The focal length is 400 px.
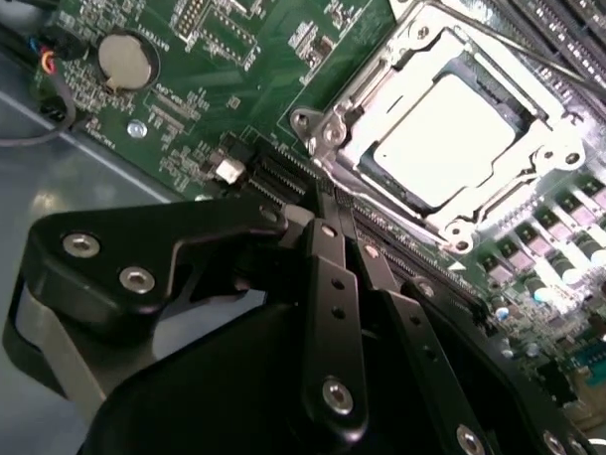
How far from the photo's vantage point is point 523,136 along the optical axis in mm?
148

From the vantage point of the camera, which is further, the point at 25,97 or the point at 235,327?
the point at 25,97

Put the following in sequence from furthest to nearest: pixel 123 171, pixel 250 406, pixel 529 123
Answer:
pixel 123 171
pixel 529 123
pixel 250 406

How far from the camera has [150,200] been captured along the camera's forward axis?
0.566ft

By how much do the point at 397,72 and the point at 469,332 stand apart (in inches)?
3.54

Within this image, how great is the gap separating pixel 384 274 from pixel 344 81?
0.08 m

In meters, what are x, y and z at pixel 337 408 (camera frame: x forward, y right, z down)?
(0.063, 0.005, 0.029)

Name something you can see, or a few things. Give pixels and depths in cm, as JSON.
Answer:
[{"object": "circuit board", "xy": [227, 77], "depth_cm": 15.0}, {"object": "cpu cover", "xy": [537, 152], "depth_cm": 15.1}]

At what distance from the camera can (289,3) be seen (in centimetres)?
13.5

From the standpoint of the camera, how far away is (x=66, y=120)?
0.15 meters

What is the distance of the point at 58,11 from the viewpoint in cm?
14.1

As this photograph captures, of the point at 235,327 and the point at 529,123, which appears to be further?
the point at 529,123

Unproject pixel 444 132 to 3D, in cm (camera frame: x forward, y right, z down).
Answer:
(14.8, 5.3, -3.6)

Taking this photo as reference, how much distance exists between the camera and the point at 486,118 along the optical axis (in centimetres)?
14.5

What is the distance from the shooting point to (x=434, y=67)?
0.14 meters

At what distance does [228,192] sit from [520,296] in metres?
0.15

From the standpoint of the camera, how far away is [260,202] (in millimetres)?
119

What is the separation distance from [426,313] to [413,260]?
80 millimetres
